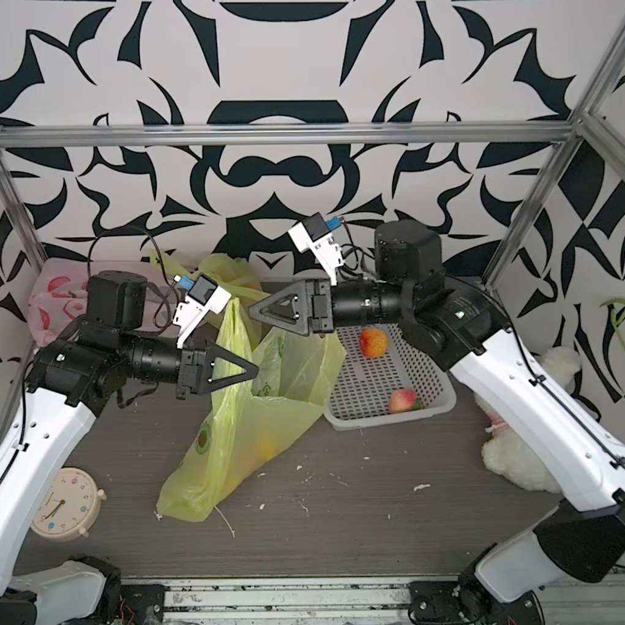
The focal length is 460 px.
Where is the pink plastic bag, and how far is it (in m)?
(53, 305), 1.105 m
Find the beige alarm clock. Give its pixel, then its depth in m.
(70, 507), 0.832 m
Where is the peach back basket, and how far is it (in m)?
(401, 401), 0.929 m
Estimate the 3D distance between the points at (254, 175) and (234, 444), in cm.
65.8
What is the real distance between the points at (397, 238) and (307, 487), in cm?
56.2
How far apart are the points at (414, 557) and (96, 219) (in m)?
0.98
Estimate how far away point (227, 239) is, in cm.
117.0
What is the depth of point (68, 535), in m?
0.80
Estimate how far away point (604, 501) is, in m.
0.41
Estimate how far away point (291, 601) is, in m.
0.76
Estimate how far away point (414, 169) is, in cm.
102.9
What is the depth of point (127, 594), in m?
0.76
